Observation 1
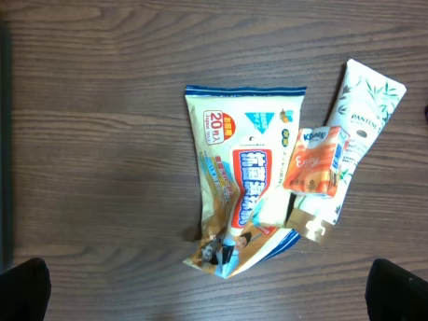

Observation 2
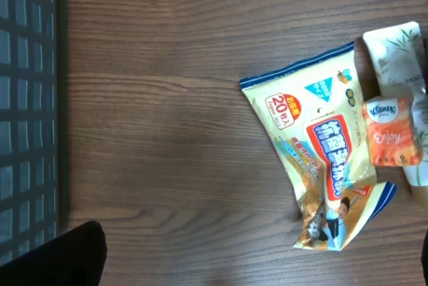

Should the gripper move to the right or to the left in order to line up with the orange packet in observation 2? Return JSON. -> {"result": "right"}
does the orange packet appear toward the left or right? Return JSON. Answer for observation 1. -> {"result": "right"}
